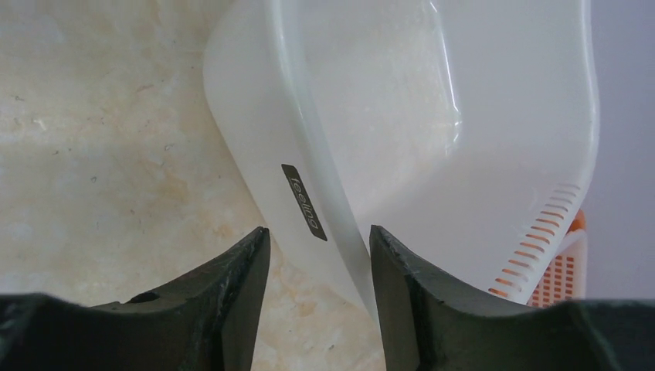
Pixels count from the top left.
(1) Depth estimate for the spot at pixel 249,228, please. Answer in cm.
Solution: About 26.2 centimetres.
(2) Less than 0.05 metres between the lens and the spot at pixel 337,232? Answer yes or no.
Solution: No.
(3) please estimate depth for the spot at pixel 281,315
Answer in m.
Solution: About 0.287 metres.
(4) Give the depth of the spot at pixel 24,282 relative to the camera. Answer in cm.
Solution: About 17.9 centimetres.
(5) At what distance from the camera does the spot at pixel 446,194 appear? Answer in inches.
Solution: About 14.4 inches.
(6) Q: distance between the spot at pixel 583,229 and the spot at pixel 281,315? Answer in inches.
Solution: About 17.2 inches.
